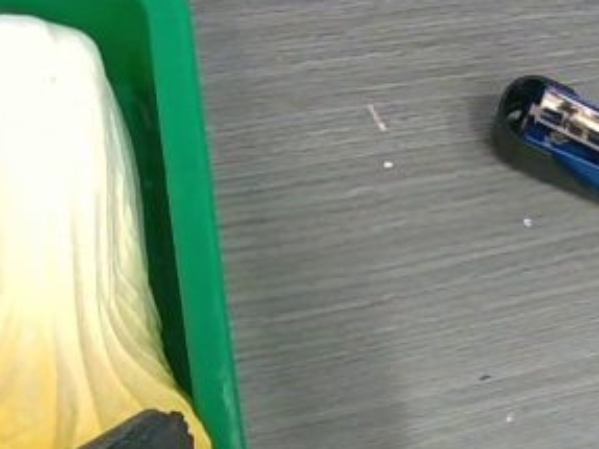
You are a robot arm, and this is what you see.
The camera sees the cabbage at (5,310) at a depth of 20.6 centimeters.
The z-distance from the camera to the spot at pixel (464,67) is 31.2 centimeters.
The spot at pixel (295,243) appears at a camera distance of 29.4 centimeters.
